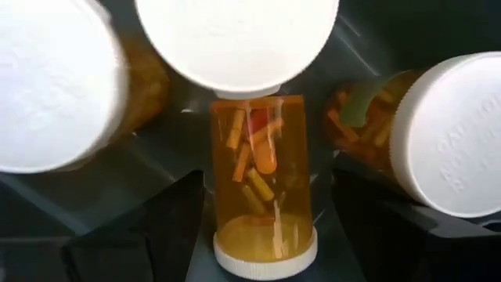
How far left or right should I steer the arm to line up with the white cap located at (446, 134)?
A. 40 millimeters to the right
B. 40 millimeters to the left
A
